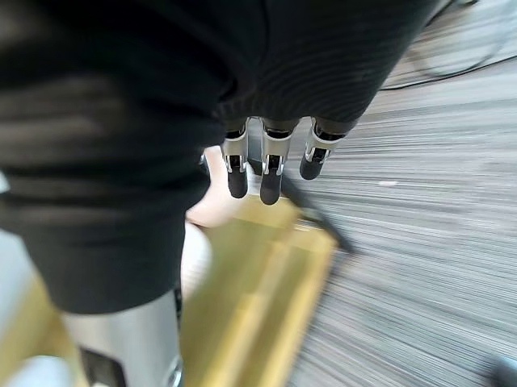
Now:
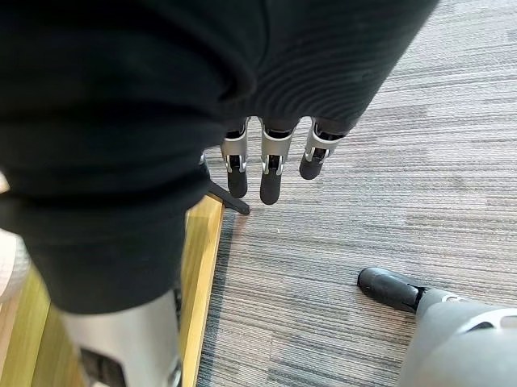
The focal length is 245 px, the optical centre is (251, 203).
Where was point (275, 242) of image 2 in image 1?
[381, 294]
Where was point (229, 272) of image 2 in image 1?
[323, 314]
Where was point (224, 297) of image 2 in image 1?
[313, 337]
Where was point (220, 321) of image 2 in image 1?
[305, 362]
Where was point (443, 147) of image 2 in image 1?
out of view
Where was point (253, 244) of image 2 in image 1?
[354, 290]
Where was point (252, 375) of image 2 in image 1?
out of view
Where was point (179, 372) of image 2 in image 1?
on the gripper
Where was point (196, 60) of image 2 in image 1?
on the gripper
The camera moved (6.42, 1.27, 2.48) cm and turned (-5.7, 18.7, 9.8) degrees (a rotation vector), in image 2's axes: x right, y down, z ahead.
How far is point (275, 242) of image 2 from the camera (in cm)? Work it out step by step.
In image 1: (381, 294)
Lens distortion: small
With the camera's turn undone = (381, 294) rotated by (5.7, -18.7, -9.8) degrees = (299, 245)
Shift in x = 299 - 275 = 24 px
Pixels from centre = 299 - 251 = 48 px
Depth = (focal length * move right - pixels from centre * move ahead) / shift = (245 * 6.42 - 48 * 2.48) / 24 = (1572.9 - 119.04) / 24 = 1453.86 / 24 = 60.6 cm
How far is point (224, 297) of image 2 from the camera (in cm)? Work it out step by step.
In image 1: (313, 337)
Lens distortion: small
With the camera's turn undone = (313, 337) rotated by (5.7, -18.7, -9.8) degrees = (249, 298)
Shift in x = 249 - 224 = 25 px
Pixels from centre = 249 - 251 = -2 px
Depth = (focal length * move right - pixels from centre * move ahead) / shift = (245 * 6.42 - (-2) * 2.48) / 25 = (1572.9 - (-4.96)) / 25 = 1577.86 / 25 = 63.1 cm
